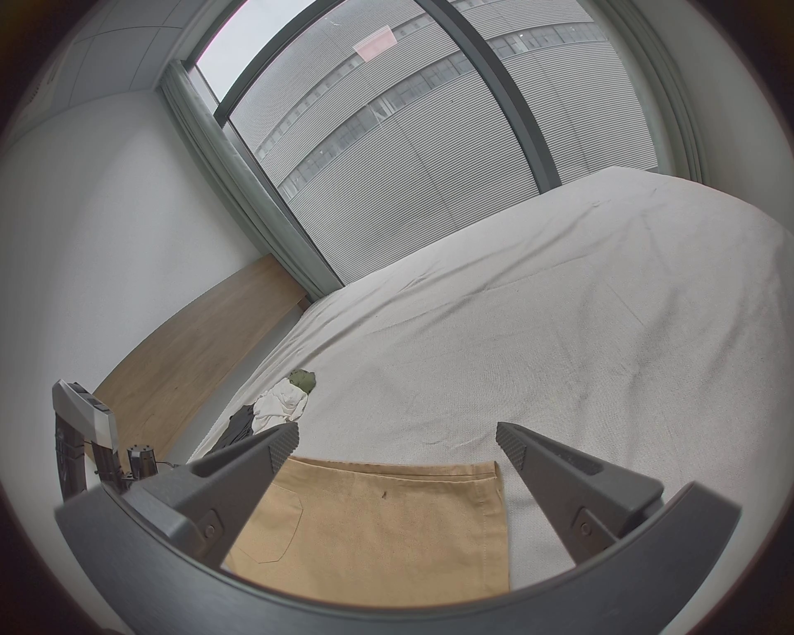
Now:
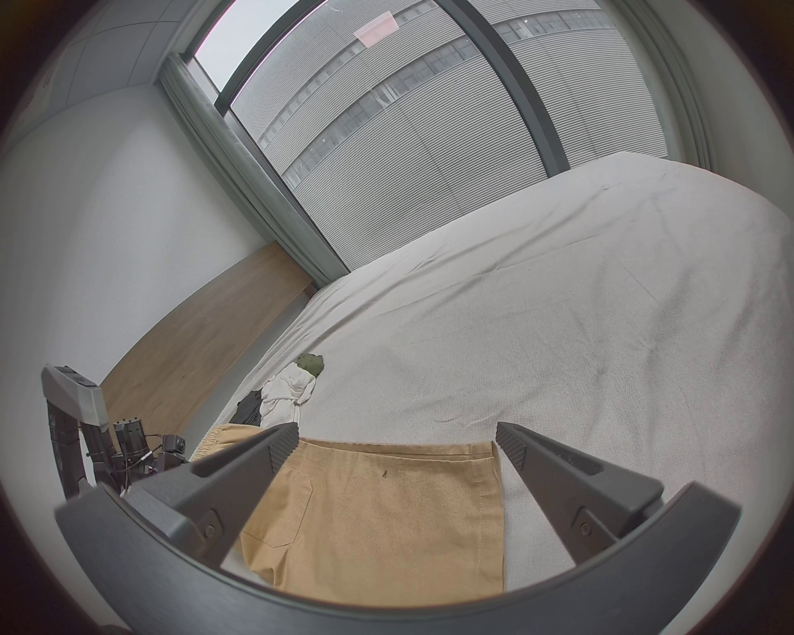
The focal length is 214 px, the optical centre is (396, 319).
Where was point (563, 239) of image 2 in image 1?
[552, 259]
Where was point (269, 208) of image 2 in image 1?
[264, 221]
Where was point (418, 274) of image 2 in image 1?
[410, 292]
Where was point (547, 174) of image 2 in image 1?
[539, 190]
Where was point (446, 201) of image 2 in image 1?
[439, 216]
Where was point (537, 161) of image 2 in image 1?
[529, 177]
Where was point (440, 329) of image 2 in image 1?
[429, 350]
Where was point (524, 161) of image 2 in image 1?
[517, 177]
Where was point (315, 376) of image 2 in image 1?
[307, 393]
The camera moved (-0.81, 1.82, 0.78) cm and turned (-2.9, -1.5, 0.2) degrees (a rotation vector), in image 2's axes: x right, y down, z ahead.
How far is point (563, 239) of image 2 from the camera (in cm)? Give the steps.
In image 1: (552, 259)
Lens distortion: too large to triangulate
Estimated depth ≈ 35.0 cm
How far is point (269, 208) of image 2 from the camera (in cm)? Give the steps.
In image 1: (264, 221)
Lens distortion: too large to triangulate
Estimated depth ≈ 110.3 cm
